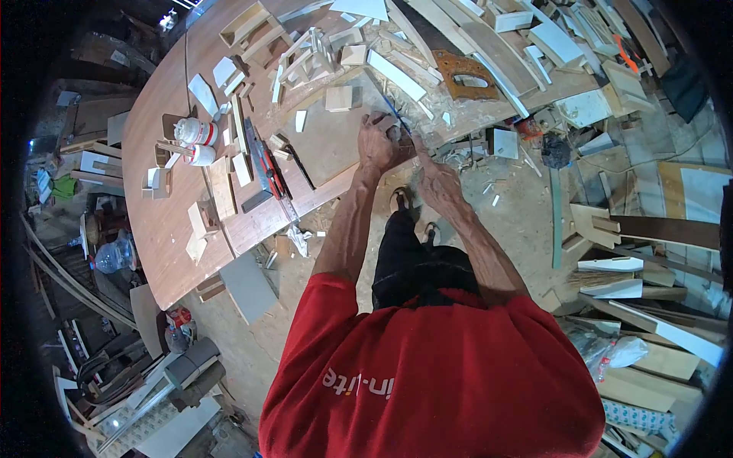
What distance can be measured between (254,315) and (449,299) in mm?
1763

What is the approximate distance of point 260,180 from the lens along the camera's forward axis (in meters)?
0.544

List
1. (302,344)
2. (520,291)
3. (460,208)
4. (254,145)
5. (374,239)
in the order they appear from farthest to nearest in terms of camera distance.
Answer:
(374,239), (254,145), (460,208), (520,291), (302,344)

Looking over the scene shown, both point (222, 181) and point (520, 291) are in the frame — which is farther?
point (222, 181)

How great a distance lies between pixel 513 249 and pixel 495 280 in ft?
3.418

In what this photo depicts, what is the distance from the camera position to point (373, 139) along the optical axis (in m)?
0.404

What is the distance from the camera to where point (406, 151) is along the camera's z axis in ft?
1.591

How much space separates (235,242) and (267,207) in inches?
6.57

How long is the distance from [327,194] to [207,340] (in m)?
2.279

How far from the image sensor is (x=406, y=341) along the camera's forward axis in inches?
9.79

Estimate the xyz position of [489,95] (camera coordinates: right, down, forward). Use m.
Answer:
(0.234, -0.300, 0.391)

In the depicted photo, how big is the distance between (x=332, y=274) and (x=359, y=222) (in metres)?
0.098

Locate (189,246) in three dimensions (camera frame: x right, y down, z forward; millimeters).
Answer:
(-661, 35, 624)

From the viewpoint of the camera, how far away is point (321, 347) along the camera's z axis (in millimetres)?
233

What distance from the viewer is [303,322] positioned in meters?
0.275

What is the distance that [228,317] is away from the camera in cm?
166.9

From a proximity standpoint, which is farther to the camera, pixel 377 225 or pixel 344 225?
pixel 377 225

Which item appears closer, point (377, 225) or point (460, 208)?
point (460, 208)

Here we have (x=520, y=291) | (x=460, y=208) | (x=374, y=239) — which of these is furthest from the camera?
(x=374, y=239)

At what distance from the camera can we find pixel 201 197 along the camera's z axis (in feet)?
1.956

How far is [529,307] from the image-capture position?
30.7cm

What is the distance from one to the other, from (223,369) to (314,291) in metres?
2.481

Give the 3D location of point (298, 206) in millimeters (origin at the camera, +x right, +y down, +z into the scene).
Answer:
(-196, -75, 548)
